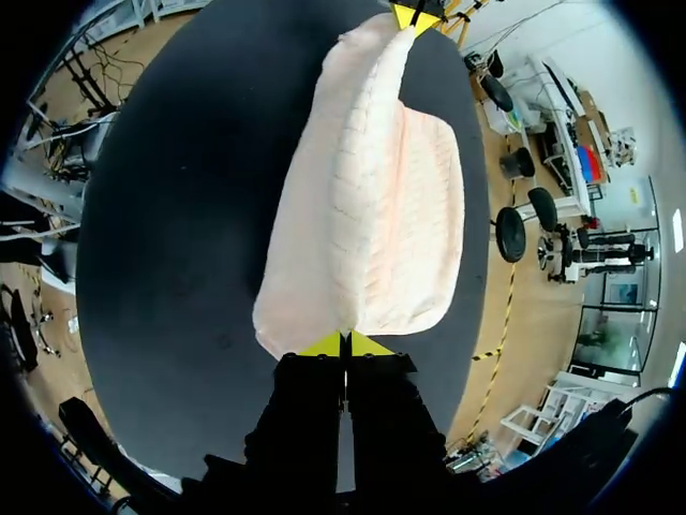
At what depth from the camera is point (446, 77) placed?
13.95 inches

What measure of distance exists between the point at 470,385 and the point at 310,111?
181.6 cm

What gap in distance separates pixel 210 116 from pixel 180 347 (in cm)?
30.6

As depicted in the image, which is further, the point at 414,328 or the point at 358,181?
the point at 414,328

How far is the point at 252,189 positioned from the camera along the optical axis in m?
0.243

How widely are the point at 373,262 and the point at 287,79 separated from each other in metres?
0.301

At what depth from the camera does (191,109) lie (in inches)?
8.39

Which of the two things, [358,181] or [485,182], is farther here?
[485,182]

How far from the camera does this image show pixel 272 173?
0.252 meters

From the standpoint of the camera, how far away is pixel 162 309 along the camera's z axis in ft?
0.660

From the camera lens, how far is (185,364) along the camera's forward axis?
0.206 meters

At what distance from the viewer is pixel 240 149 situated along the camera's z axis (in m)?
0.239

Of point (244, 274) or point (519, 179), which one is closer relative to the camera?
point (244, 274)

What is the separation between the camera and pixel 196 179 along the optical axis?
0.221m

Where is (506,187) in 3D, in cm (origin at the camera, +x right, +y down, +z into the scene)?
(125.5, -54.0, 141.5)

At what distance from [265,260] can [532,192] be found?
1.230 m

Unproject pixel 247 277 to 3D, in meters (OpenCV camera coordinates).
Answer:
(-0.116, 0.025, 0.239)

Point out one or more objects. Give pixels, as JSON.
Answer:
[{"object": "towel", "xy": [364, 205]}]
